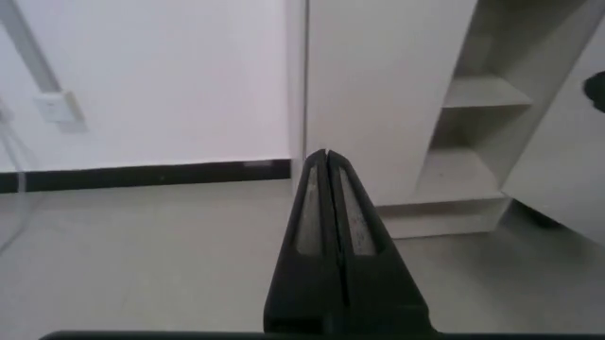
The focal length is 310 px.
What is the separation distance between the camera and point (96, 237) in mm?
817

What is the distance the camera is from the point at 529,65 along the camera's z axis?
672mm

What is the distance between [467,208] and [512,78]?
0.366 meters

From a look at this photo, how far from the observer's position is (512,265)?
798mm

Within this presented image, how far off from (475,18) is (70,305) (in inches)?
46.12

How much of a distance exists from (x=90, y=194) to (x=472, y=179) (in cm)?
109.9

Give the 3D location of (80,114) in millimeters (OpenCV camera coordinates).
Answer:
(-581, -156, 807)

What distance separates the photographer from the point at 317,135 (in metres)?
0.589

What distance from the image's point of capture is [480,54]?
79.7 cm

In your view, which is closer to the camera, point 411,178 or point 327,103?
point 327,103

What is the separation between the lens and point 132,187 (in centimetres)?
94.0

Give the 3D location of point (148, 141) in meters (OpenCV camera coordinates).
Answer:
(-0.430, -0.093, 0.871)

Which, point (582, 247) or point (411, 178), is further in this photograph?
point (582, 247)

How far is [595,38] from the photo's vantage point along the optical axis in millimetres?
525

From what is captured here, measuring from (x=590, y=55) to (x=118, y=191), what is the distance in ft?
3.872

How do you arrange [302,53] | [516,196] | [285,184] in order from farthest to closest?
[285,184], [516,196], [302,53]

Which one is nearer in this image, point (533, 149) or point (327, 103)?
point (327, 103)

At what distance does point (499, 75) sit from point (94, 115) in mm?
1059

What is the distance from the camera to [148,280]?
734 millimetres

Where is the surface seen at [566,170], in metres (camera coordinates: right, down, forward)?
(0.563, -0.006, 0.631)

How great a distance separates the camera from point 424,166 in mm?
831

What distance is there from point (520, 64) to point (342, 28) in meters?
0.498

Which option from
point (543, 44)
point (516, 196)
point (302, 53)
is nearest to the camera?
point (302, 53)
